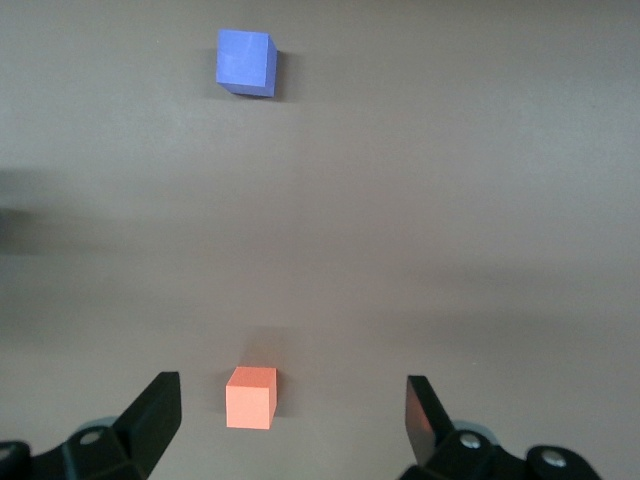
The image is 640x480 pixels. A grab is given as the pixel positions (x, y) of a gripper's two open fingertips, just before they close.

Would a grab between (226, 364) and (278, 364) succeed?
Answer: No

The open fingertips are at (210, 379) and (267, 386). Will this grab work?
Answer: No

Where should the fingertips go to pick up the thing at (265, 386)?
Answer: [[223, 395], [283, 396]]

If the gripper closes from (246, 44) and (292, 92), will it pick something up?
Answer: No

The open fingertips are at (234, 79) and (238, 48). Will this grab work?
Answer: No

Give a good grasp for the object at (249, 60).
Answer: [[216, 62], [280, 69]]

